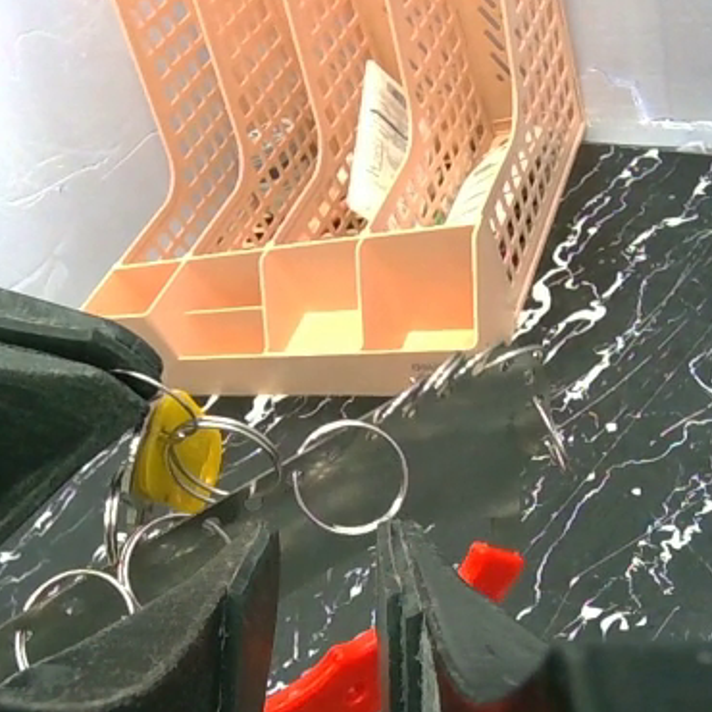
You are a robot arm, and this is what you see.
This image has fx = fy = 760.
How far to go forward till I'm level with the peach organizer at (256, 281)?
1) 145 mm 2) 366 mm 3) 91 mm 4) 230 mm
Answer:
2
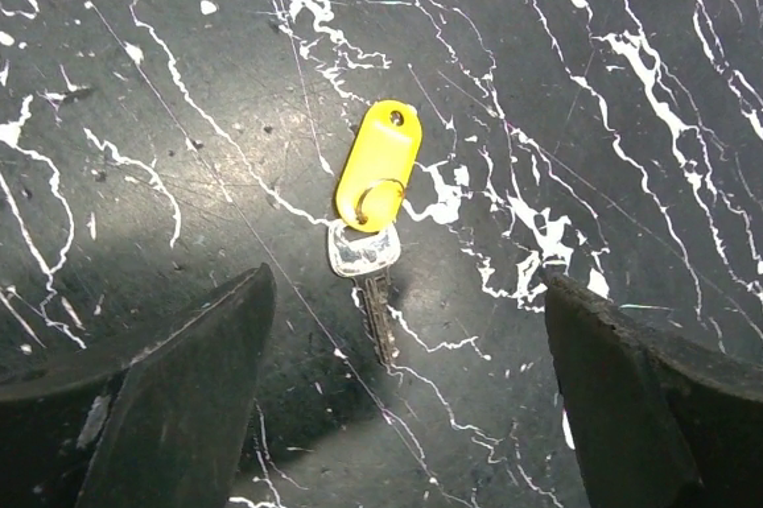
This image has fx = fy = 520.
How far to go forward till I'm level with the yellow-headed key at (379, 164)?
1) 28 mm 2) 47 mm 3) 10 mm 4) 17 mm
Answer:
2
